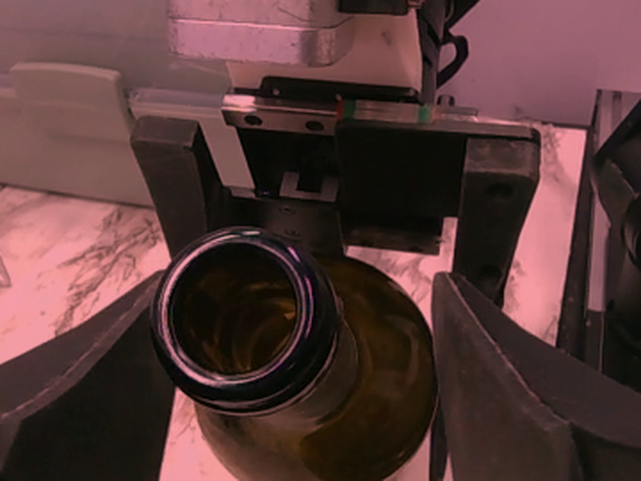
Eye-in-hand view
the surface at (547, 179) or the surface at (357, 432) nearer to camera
The surface at (357, 432).
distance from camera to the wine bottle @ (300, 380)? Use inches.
4.2 inches.
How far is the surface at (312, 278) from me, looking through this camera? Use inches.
4.2 inches.
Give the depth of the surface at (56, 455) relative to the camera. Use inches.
3.3 inches.
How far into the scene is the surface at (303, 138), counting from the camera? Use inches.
9.7 inches.
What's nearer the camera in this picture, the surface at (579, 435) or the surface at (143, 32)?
The surface at (579, 435).
